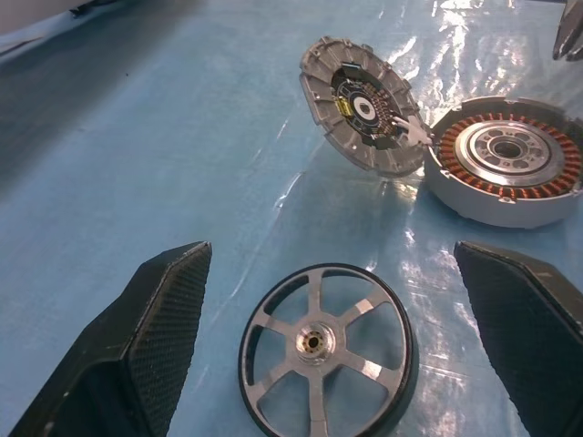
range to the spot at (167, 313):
7.1 centimeters
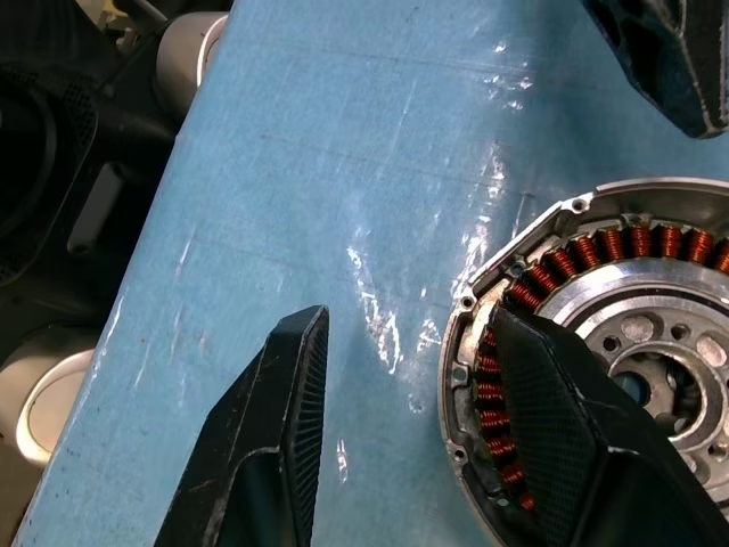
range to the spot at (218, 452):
6.2 centimeters
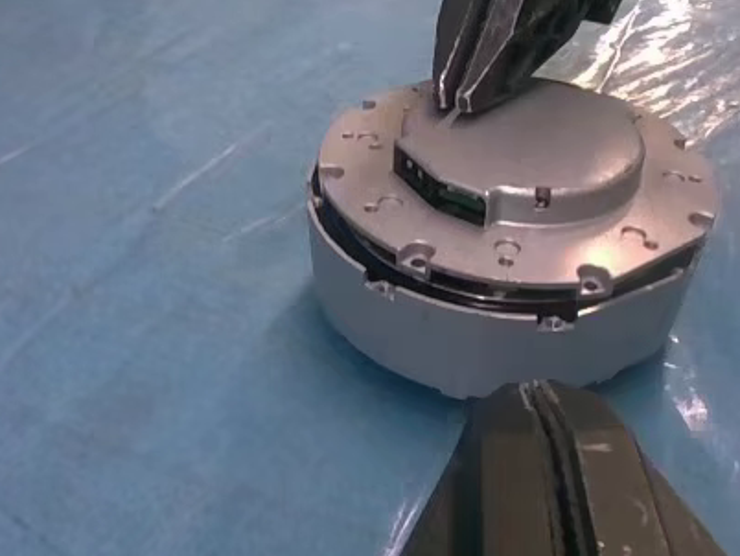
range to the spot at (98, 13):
34.6 centimeters
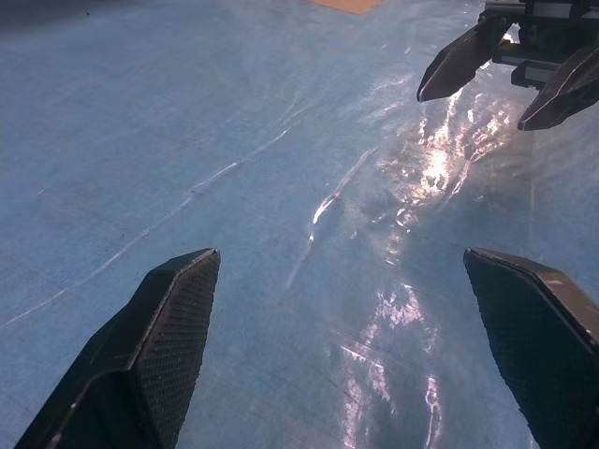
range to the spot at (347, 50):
37.5 centimeters
